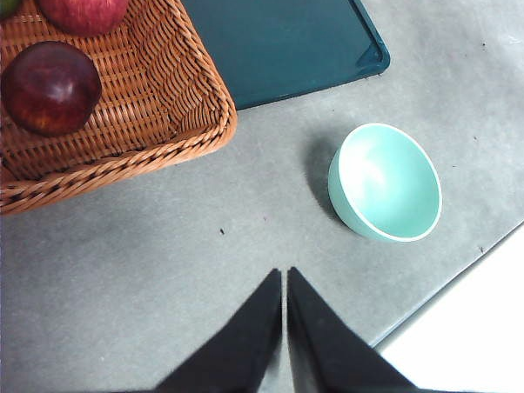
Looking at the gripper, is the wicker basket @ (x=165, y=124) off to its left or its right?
left
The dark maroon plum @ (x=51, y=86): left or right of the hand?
left
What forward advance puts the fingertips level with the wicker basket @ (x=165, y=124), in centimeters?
23.9 centimeters
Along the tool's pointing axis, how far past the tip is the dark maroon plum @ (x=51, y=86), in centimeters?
15.7 centimeters
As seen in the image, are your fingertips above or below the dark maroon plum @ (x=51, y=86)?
below
